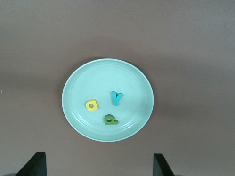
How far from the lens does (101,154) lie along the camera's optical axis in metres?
0.469

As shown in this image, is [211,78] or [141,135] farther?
[141,135]

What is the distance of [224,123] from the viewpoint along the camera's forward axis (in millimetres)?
450

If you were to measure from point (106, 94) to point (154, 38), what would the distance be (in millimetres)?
156

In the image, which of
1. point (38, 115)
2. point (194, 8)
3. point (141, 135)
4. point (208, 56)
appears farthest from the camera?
point (141, 135)

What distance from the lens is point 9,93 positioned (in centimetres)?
40.3

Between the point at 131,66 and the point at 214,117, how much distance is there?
24.8 centimetres

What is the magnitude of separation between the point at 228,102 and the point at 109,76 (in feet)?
0.941

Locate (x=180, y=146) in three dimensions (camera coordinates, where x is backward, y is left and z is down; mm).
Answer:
(-468, -163, 150)

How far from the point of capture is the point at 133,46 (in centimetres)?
37.8

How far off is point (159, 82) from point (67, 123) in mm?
237

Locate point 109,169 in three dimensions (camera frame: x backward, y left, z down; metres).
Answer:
(-0.487, 0.022, 0.220)

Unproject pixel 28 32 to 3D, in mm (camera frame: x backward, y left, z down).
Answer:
(-360, 177, -111)

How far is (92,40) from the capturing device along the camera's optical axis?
0.370 m

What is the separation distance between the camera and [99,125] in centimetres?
43.1

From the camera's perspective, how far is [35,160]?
130mm

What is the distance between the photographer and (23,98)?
40.8 cm

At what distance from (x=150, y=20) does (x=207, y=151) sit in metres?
0.365

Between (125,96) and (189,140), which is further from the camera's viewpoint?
(189,140)

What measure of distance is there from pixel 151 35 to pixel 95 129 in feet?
0.806

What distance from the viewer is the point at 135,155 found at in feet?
1.557

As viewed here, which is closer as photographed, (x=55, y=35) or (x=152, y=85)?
(x=55, y=35)

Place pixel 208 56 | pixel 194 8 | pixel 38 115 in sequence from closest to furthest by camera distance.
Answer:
pixel 194 8
pixel 208 56
pixel 38 115
